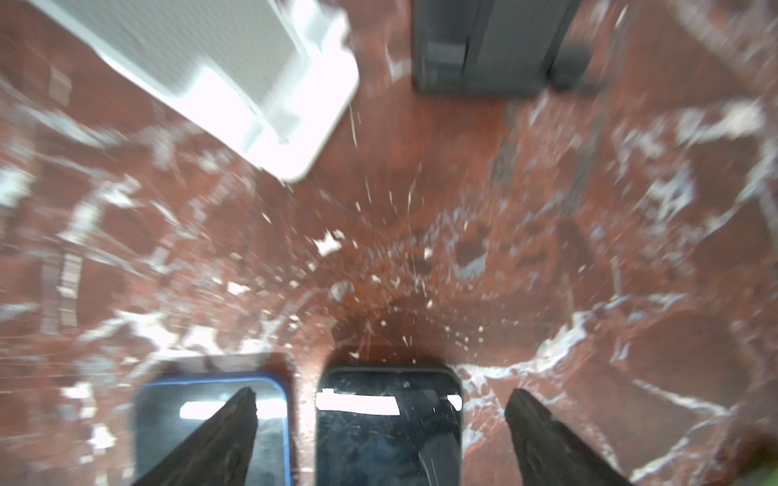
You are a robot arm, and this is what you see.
[INFO] fingertips to the phone at x=387, y=412: 0.3cm right, 4.1cm down and 2.4cm forward
